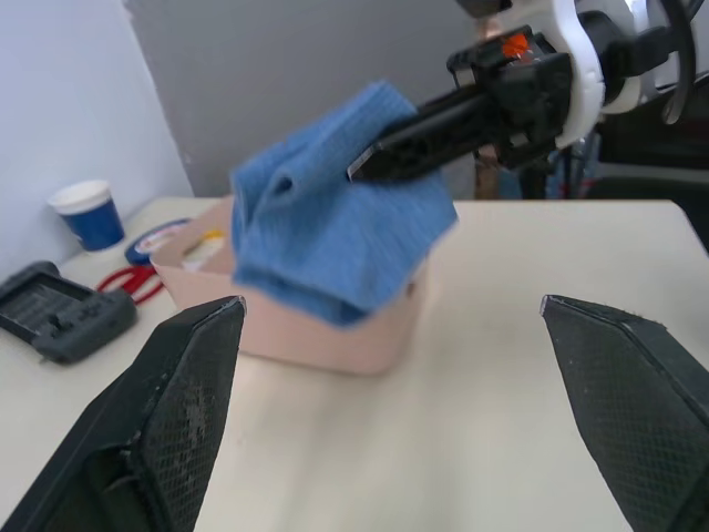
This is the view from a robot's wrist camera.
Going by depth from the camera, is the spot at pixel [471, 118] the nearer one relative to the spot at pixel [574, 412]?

no

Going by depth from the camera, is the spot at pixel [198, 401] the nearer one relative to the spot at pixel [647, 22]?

yes

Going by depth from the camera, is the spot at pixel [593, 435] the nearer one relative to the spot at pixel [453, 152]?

yes

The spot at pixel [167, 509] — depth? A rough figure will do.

Approximately 6 centimeters.

